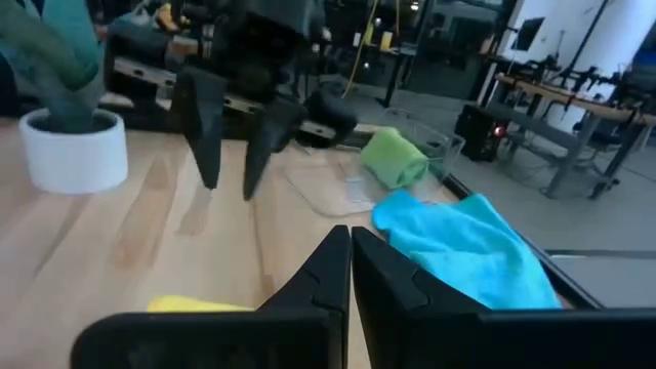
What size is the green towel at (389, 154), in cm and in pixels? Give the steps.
Real span ≈ 10.2 cm
Opposite edges: (372, 137), (415, 180)
Span in pixels = √((415 - 372)² + (180 - 137)²) = 61 px
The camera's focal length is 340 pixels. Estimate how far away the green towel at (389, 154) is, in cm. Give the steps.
Depth = focal length · real span / span in pixels = 340 · 10.2 / 61 = 56.9 cm
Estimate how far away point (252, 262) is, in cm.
34.2
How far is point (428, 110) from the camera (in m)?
4.41
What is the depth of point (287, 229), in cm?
40.6
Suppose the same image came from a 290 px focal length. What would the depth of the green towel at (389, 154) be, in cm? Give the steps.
Depth = focal length · real span / span in pixels = 290 · 10.2 / 61 = 48.5 cm
